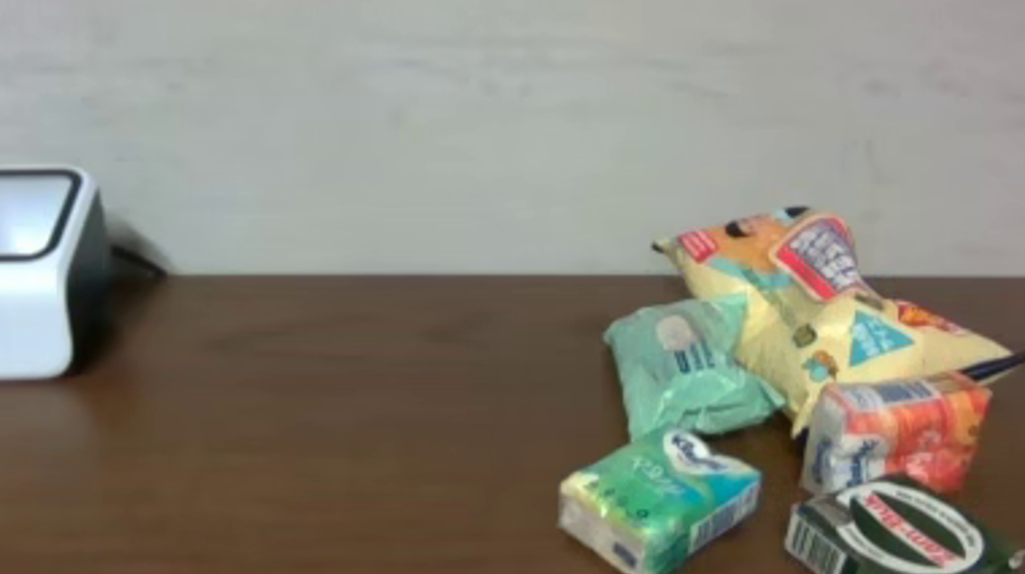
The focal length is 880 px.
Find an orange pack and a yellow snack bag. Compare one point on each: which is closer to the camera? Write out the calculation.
Orange pack: at (894, 432), depth ≈ 37.0 cm
Yellow snack bag: at (821, 305), depth ≈ 45.5 cm
Comparison: 37.0 < 45.5
Closer to the camera: orange pack
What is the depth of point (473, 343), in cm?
52.9
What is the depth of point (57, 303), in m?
0.466
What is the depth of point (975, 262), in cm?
61.9
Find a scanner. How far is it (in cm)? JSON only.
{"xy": [1, 270], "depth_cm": 46.4}
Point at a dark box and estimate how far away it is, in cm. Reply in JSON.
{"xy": [902, 559], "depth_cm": 32.8}
